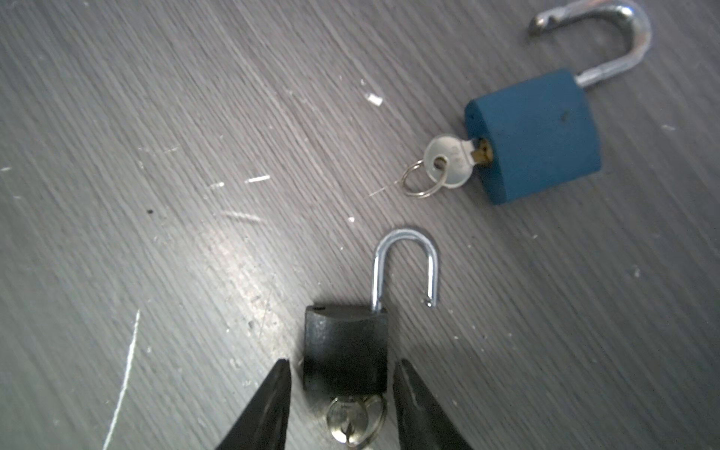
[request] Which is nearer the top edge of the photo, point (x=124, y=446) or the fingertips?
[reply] the fingertips
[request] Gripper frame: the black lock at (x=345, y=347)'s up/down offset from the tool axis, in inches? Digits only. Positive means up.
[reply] 0.3
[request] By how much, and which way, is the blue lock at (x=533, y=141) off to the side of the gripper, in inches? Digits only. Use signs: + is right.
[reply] 2.7
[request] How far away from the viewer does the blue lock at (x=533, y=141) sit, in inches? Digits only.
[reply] 3.4
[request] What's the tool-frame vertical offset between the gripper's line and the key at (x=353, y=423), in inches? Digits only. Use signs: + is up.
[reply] -0.9
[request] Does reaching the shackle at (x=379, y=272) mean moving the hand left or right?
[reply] right
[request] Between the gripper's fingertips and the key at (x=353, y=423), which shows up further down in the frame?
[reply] the key at (x=353, y=423)
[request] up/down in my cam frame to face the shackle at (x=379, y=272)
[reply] up
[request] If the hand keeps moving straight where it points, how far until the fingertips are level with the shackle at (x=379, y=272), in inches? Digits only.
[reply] 0.9
